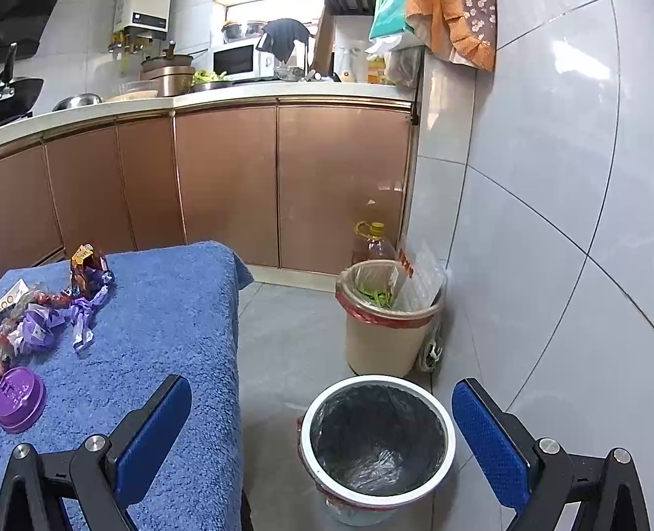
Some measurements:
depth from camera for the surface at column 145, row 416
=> approximately 7.2 centimetres
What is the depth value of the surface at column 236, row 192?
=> approximately 110.7 centimetres
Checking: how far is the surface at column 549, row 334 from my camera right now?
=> approximately 28.7 centimetres
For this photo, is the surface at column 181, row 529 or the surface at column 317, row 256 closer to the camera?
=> the surface at column 181, row 529
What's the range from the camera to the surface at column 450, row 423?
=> approximately 42.2 centimetres
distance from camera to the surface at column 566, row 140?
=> approximately 26.8 centimetres
